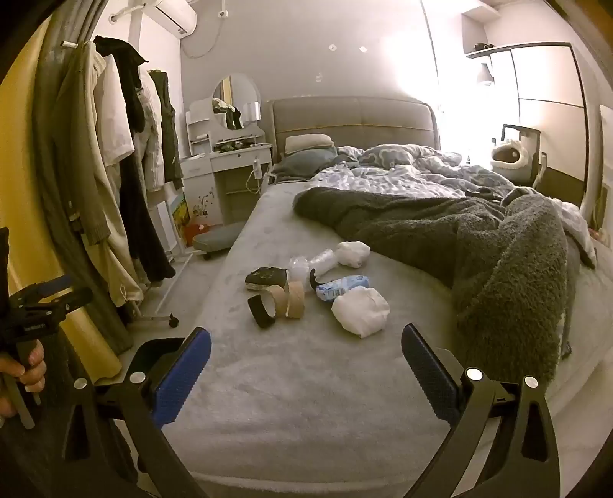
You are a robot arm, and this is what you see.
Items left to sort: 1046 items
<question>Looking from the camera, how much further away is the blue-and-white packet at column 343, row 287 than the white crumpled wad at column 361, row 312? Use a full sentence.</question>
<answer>Measured from the camera, the blue-and-white packet at column 343, row 287 sits behind the white crumpled wad at column 361, row 312 by 4.7 centimetres.</answer>
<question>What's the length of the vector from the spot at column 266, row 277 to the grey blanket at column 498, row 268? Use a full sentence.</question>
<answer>The spot at column 266, row 277 and the grey blanket at column 498, row 268 sit about 34.5 centimetres from each other.</answer>
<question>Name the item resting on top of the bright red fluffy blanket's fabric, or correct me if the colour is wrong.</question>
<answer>The fluffy blanket is dark grey, not red.</answer>
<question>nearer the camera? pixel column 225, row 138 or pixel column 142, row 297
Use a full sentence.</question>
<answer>Pixel column 225, row 138 and pixel column 142, row 297 differ in depth, and the closer of them is pixel column 142, row 297.</answer>
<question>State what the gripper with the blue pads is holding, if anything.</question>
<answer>The gripper is open and isn't holding anything.</answer>
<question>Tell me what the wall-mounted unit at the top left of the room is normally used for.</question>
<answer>It is an air conditioner, used to cool or heat the air in a room.</answer>
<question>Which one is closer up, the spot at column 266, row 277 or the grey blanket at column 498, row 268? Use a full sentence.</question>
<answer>Weighing the spot at column 266, row 277 against the grey blanket at column 498, row 268 for camera distance, the nearer is the grey blanket.</answer>
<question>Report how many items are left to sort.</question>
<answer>1046 items</answer>
